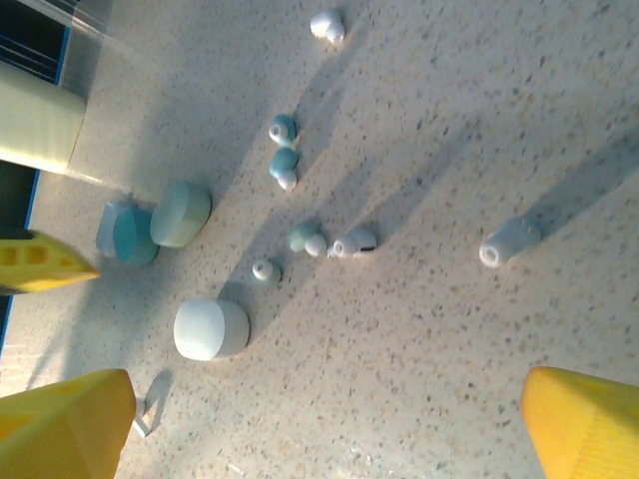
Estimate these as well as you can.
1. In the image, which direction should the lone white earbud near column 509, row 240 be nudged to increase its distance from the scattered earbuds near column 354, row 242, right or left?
right
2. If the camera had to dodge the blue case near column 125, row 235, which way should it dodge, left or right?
right
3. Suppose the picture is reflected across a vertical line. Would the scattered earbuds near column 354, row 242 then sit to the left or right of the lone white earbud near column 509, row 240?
right
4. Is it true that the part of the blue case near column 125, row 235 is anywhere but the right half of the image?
yes
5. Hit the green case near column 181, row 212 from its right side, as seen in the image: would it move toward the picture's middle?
no
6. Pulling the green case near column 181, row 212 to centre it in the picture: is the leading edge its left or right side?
right
